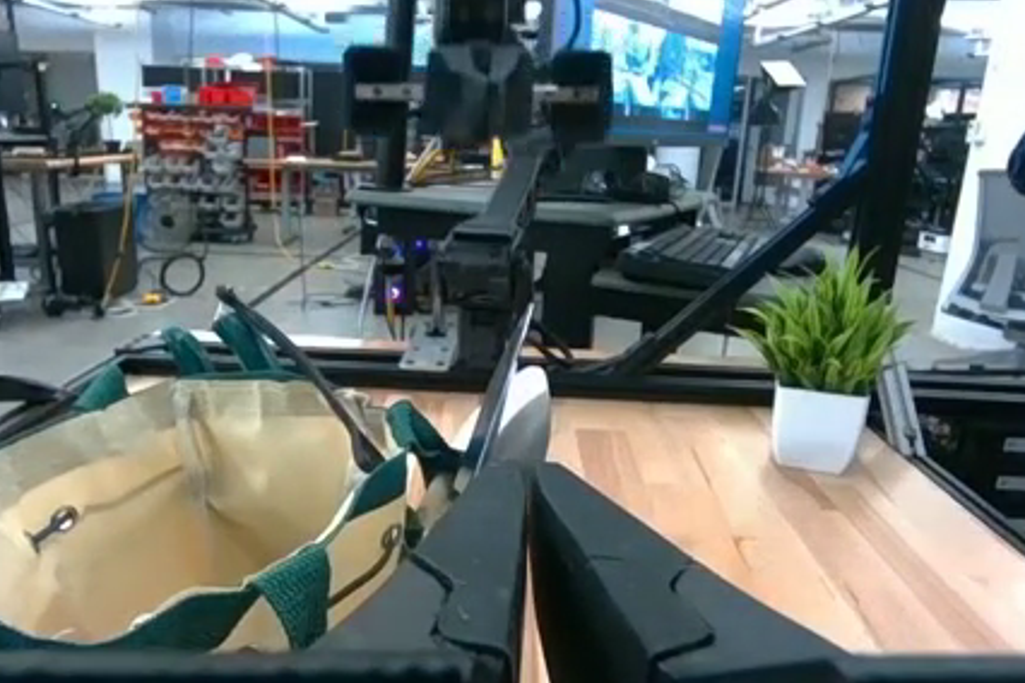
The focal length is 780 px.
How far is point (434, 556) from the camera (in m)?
0.08
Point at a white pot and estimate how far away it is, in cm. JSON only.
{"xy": [816, 422], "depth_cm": 49.0}
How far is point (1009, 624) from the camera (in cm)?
34.0
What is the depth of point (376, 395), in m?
0.59
